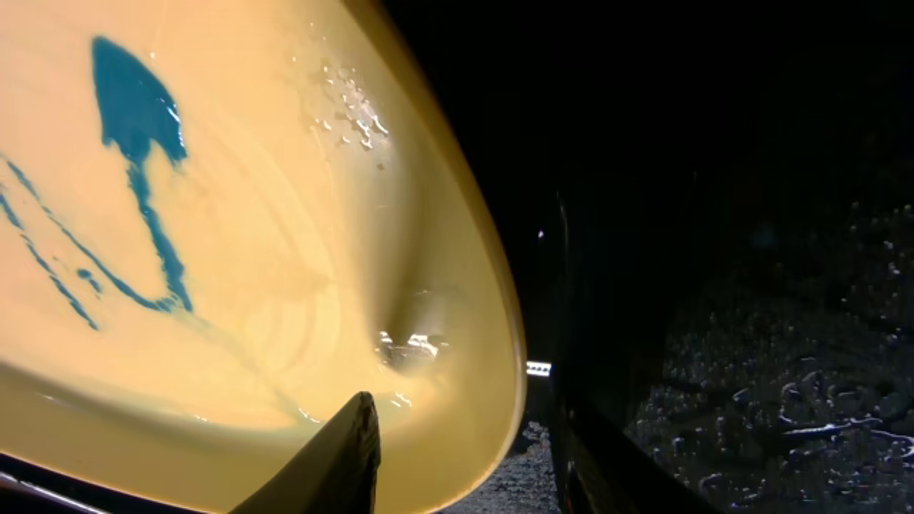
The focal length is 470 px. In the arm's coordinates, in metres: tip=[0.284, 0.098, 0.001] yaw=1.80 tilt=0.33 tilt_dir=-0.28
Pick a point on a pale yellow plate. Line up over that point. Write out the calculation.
Pale yellow plate: at (103, 376)
Spot straight below the gripper: (458, 388)
Gap right in the picture ≈ -0.111 m
Gap up in the picture ≈ -0.033 m (measured parallel to the ground, though from here the point appears above the landing spot)
Picture right, in the arm's axes = (cos(yaw), sin(yaw)) = (cos(1.80), sin(1.80)) = (-0.227, 0.974)
Picture up, in the arm's axes = (-sin(yaw), cos(yaw)) = (-0.974, -0.227)
Move = gap right × picture right + gap up × picture up = -0.111 × (-0.227, 0.974) + (-0.033) × (-0.974, -0.227) = (0.057, -0.101) m
Target = tip + move = (0.284, 0.098) + (0.057, -0.101) = (0.341, -0.003) m
Length of the move = √(0.057² + (-0.101)²) = 0.116 m
Lined up before the move (within 0.02 m)? 0.116 ≥ 0.02, so no
